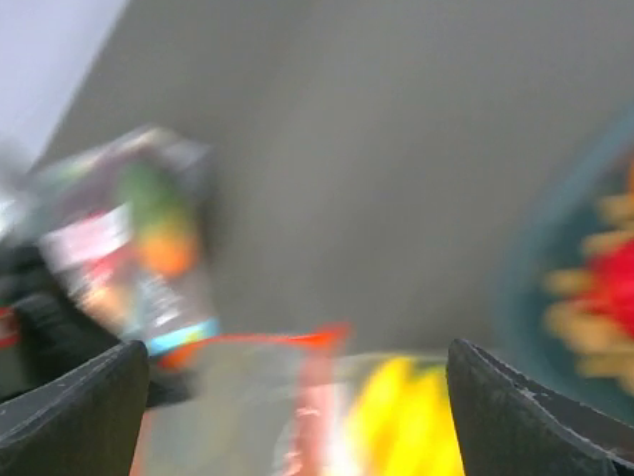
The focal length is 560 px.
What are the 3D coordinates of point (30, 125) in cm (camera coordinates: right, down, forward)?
(-40.3, -15.8, 79.0)

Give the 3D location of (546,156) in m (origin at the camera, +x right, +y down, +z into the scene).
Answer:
(0.190, -0.067, 0.469)

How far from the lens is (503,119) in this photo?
49.5 cm

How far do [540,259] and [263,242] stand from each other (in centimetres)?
27.5

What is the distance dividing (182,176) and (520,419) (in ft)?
1.698

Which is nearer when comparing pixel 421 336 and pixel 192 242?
pixel 421 336

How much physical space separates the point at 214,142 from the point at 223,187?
5.8 cm

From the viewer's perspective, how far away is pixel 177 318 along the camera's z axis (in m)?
0.486

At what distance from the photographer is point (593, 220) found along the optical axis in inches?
15.53

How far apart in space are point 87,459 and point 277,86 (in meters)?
0.548

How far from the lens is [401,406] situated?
41.6 centimetres

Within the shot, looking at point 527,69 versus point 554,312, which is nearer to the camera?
point 554,312

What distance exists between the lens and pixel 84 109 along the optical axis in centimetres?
73.4

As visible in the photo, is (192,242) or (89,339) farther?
(192,242)

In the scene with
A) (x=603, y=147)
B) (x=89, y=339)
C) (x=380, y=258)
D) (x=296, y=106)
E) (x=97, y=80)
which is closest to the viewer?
(x=89, y=339)

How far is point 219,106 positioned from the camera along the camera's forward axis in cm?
63.8

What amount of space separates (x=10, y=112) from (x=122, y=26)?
19.3 centimetres

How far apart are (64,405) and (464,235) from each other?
0.422m

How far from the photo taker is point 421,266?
0.487 meters

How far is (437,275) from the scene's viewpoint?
479 millimetres

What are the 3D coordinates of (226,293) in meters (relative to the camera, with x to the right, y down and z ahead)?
(-0.092, 0.057, 0.564)

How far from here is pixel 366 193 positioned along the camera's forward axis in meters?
0.530

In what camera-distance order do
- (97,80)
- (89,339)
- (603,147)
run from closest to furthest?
(89,339), (603,147), (97,80)
